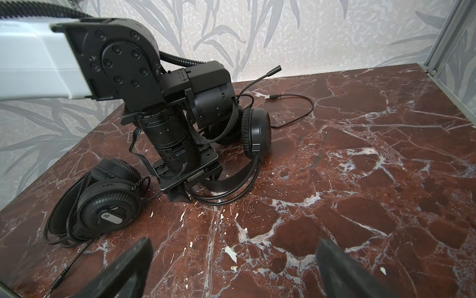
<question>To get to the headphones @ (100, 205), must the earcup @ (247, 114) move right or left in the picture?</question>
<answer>Left.</answer>
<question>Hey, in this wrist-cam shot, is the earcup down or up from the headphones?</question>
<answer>Up.</answer>
